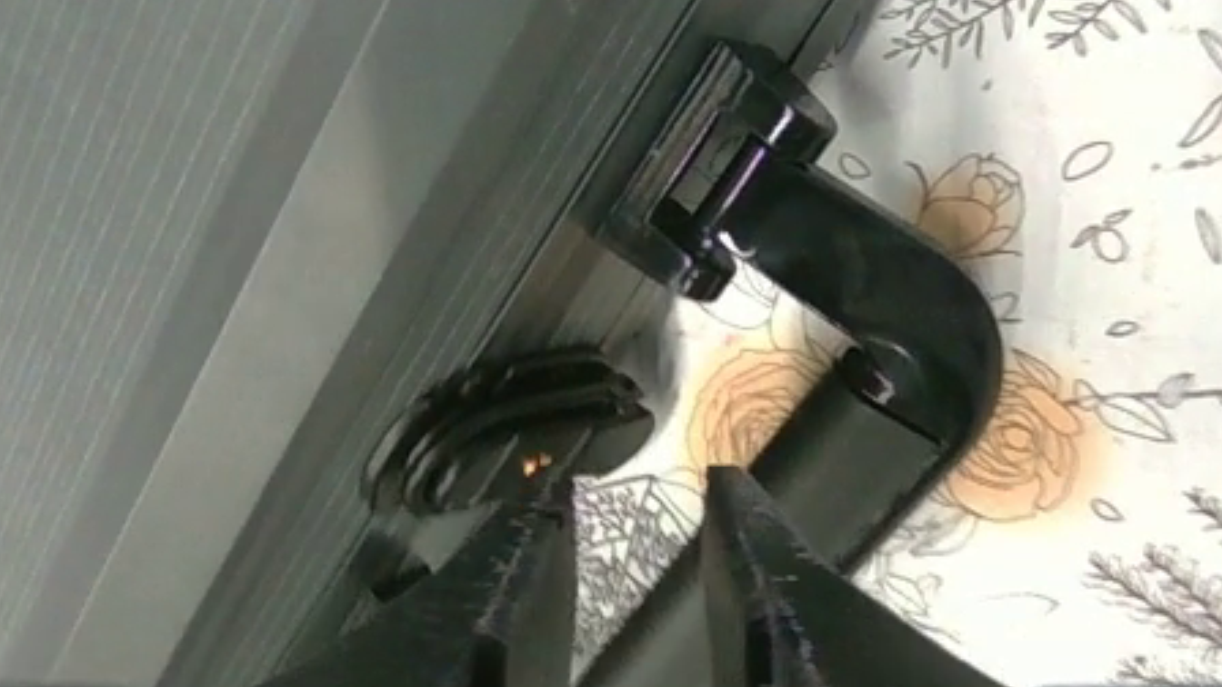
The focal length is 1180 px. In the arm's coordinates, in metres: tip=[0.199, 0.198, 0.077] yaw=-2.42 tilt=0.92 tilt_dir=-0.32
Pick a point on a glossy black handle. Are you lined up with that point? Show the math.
Glossy black handle: at (885, 423)
Spot straight below the gripper: (819, 428)
Gap right in the picture: about 0.011 m
Gap up in the picture: about 0.001 m
Picture right, in the arm's axes = (cos(yaw), sin(yaw)) = (cos(-2.42), sin(-2.42)) = (-0.751, -0.661)
Picture up, in the arm's axes = (-sin(yaw), cos(yaw)) = (0.661, -0.751)
Move = gap right * picture right + gap up * picture up = 0.011 * (-0.751, -0.661) + 0.001 * (0.661, -0.751) = (-0.008, -0.008) m
New position = tip + move = (0.199, 0.198) + (-0.008, -0.008) = (0.191, 0.190) m
Length of the move = sqrt((-0.008)^2 + (-0.008)^2) = 0.011 m
Lined up (within 0.02 m)? 0.011 < 0.02, so yes
